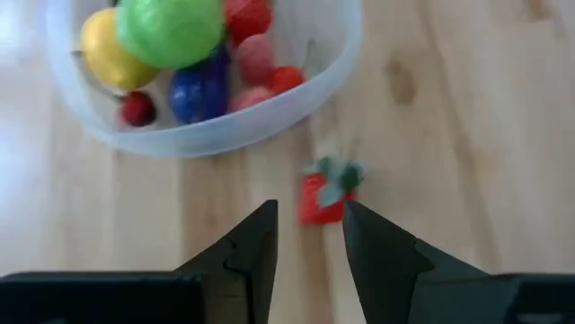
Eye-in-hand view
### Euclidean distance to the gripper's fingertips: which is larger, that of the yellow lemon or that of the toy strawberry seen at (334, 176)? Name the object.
The yellow lemon

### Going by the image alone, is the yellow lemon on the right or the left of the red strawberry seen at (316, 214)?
Left

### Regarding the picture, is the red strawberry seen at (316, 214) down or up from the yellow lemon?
Down

